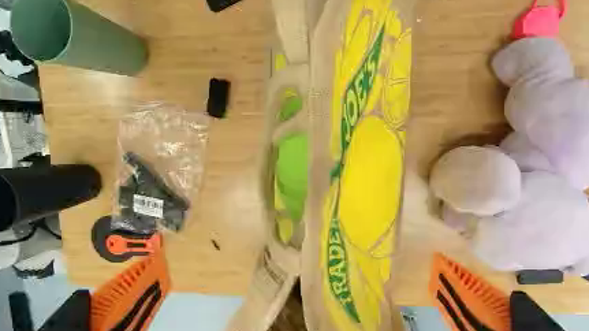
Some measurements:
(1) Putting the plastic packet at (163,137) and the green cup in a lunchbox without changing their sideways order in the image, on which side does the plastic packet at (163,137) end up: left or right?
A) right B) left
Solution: A) right
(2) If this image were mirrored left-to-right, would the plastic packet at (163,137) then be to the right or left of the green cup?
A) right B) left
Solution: B) left
